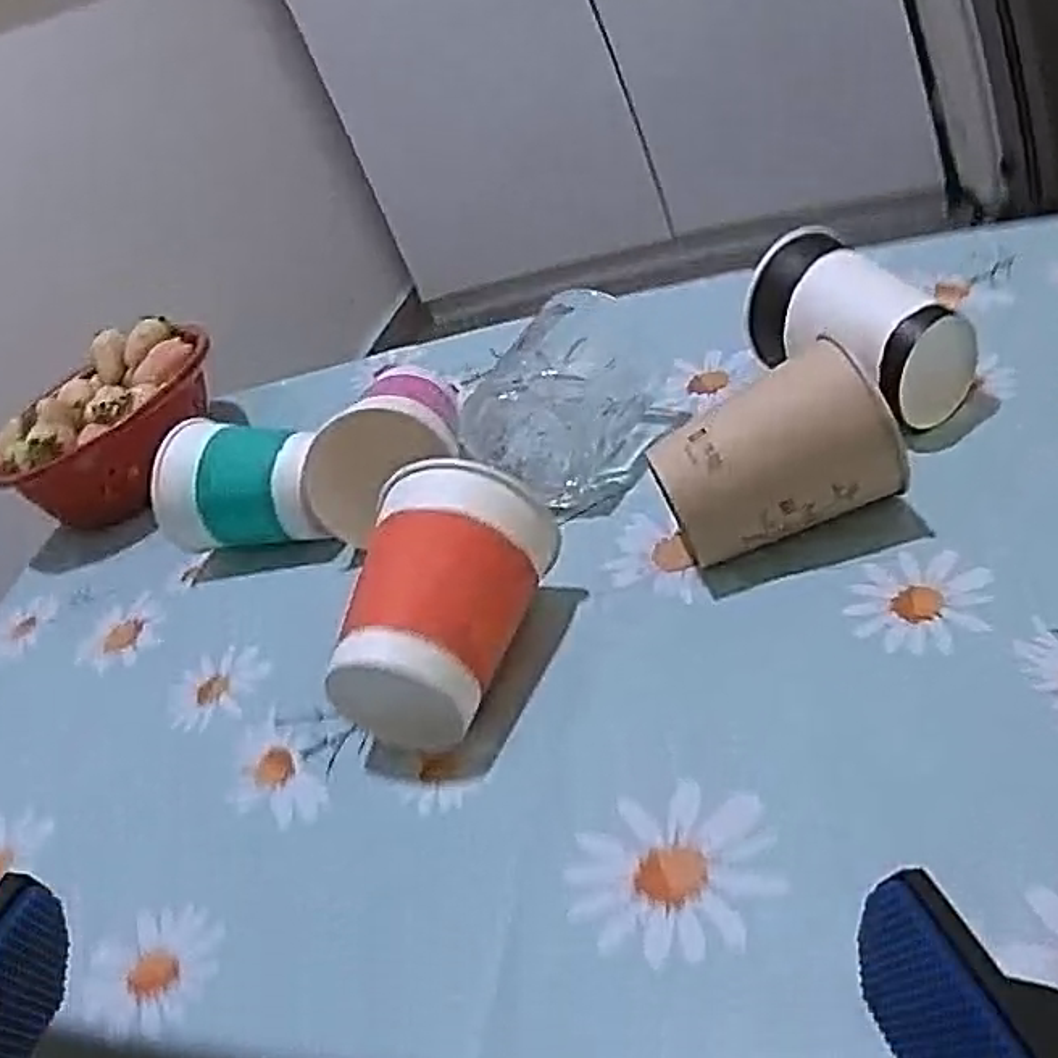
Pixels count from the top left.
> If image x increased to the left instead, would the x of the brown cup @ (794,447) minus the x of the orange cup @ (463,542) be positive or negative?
negative
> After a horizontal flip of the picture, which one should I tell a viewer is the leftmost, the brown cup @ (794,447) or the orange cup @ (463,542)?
the brown cup
